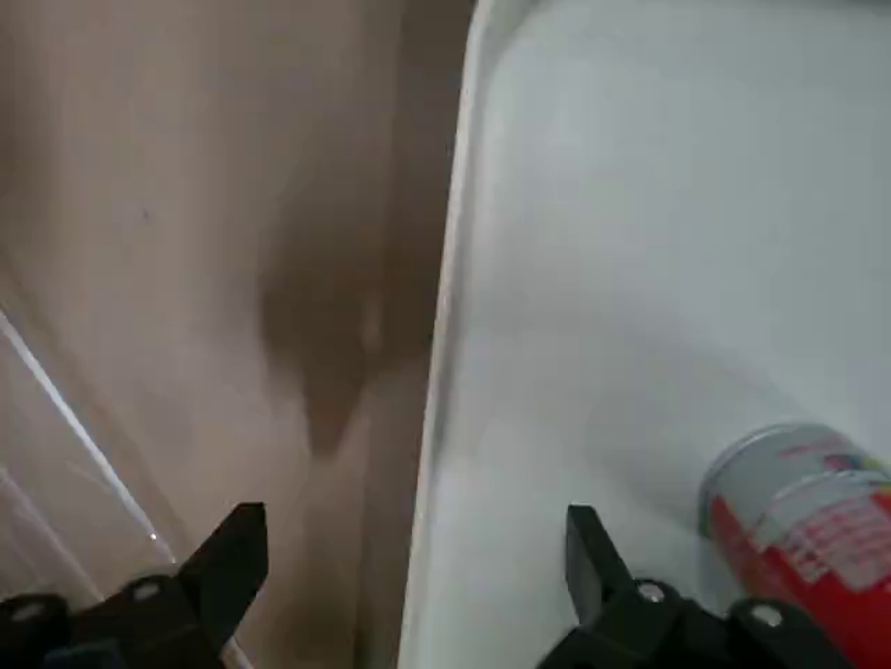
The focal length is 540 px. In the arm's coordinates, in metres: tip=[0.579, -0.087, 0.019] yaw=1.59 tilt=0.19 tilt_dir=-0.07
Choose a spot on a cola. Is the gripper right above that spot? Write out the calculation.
Cola: pixel (806, 516)
Spot straight below the gripper: (424, 482)
Offset right in the picture ≈ 0.100 m
Offset up in the picture ≈ 0.012 m (as if seen from straight overhead; perspective puts the point's pixel below the landing spot)
Picture right, in the arm's axes = (cos(yaw), sin(yaw)) = (cos(1.59), sin(1.59)) = (-0.019, 1.000)
Picture up, in the arm's axes = (-sin(yaw), cos(yaw)) = (-1.000, -0.019)
Move = offset right × picture right + offset up × picture up = 0.100 × (-0.019, 1.000) + 0.012 × (-1.000, -0.019) = (-0.014, 0.100) m
Target = tip + move = (0.579, -0.087) + (-0.014, 0.100) = (0.565, 0.013) m
Distance to move = √((-0.014)² + 0.100²) = 0.101 m
Lined up (within 0.02 m)? 0.101 ≥ 0.02, so no
